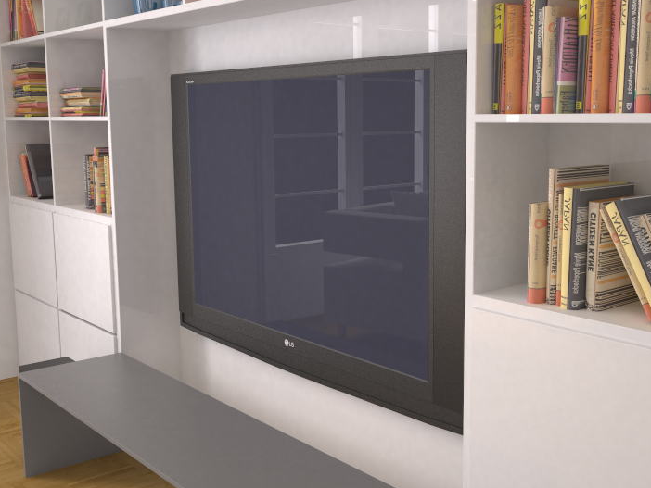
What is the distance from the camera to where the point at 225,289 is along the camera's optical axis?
3245mm

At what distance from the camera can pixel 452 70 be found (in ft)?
7.18

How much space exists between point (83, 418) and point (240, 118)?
1.18 metres

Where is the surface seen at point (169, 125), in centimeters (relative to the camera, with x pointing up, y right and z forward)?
(52, -68, 361)

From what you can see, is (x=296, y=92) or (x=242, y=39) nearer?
(x=296, y=92)

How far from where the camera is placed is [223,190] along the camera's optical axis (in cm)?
318

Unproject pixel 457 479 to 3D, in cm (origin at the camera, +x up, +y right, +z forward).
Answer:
(-70, 40, 246)

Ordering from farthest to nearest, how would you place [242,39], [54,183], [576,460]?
1. [54,183]
2. [242,39]
3. [576,460]

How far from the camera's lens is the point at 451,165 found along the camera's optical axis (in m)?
2.23

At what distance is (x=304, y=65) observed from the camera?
271cm

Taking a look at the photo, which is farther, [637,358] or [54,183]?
[54,183]

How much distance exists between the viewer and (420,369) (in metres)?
2.42

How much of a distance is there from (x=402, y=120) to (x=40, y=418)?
2020 millimetres

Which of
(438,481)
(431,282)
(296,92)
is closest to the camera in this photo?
(431,282)

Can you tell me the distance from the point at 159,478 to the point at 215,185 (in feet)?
3.95

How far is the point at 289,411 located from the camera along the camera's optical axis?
10.3 feet

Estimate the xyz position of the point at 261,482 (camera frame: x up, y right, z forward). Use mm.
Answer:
(-663, -178, 2302)

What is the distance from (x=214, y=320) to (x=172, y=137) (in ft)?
2.81

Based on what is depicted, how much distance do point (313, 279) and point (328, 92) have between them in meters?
0.63

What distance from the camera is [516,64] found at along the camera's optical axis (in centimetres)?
186

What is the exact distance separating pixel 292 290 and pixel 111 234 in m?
1.05

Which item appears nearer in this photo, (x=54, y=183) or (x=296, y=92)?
(x=296, y=92)

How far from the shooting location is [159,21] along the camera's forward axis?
317cm
